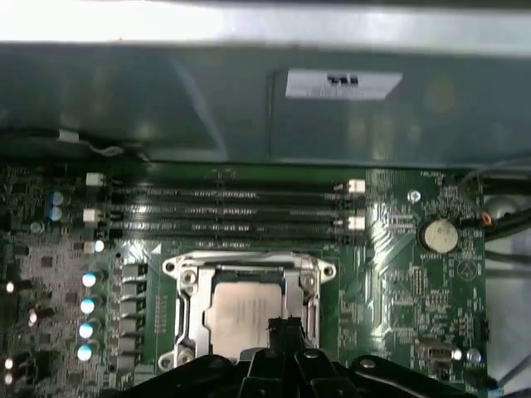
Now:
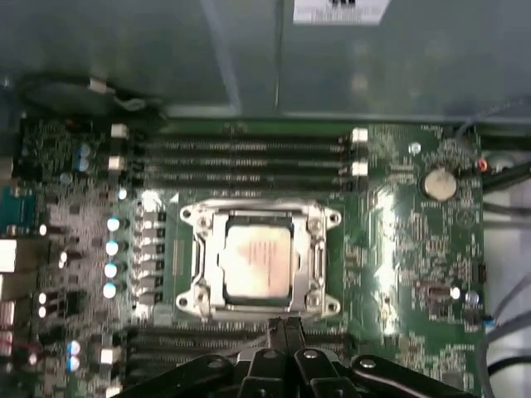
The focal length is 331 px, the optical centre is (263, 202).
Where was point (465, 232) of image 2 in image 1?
[466, 285]
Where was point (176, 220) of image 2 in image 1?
[158, 272]
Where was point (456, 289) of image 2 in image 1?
[458, 351]
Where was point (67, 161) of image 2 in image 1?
[39, 207]
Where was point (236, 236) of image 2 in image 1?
[223, 293]
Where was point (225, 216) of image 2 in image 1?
[211, 271]
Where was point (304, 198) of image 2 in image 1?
[296, 250]
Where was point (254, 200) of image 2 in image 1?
[242, 252]
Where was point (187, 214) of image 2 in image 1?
[171, 267]
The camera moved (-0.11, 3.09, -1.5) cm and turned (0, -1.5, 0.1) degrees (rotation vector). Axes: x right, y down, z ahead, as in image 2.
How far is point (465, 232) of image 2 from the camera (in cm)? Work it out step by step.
Match in image 1: (466, 285)
Lens distortion: small
Corrected for the turn = (466, 285) rotated by (0, 1.5, -0.1) degrees = (478, 286)
Parallax in y = 286 - 232 = 54 px
Pixels from centre = 286 - 202 = 84 px
Depth = (focal length * move down - pixels from centre * move ahead) / parallax = (331 * 3.09 - 84 * (-1.5)) / 54 = (1022.79 - (-126)) / 54 = 1148.79 / 54 = 21.3 cm
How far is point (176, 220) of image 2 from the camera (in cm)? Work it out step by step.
Match in image 1: (158, 272)
Lens distortion: small
Corrected for the turn = (158, 272) rotated by (0, 1.5, -0.1) degrees = (168, 272)
Parallax in y = 272 - 220 = 52 px
Pixels from centre = 272 - 202 = 70 px
Depth = (focal length * move down - pixels from centre * move ahead) / parallax = (331 * 3.09 - 70 * (-1.5)) / 52 = (1022.79 - (-105)) / 52 = 1127.79 / 52 = 21.7 cm
